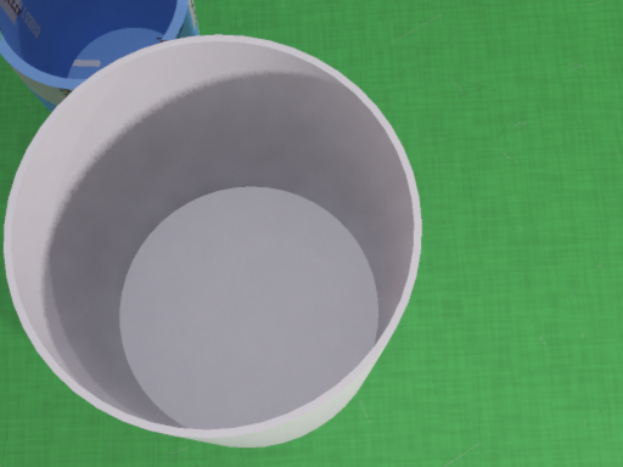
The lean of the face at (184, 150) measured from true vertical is 1°.
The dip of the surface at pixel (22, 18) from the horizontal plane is 88°.
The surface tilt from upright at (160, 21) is 5°.
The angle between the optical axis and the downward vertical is 15°.
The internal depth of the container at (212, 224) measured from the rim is 11.3 cm.
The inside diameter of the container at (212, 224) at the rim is 9.7 cm.
